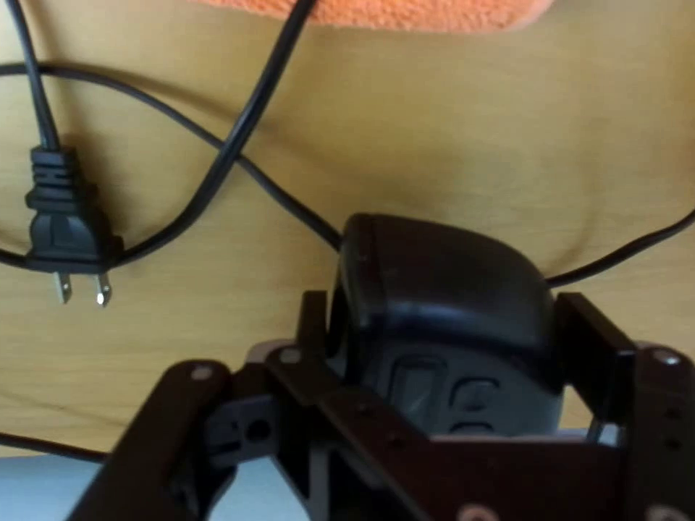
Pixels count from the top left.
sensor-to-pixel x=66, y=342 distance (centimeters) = 19.3
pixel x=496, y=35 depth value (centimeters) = 16.1
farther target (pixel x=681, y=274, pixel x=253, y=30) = pixel x=681, y=274
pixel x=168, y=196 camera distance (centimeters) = 16.9
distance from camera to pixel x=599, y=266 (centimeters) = 21.9
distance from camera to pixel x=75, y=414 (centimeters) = 21.3
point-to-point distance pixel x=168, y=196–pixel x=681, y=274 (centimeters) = 21.8
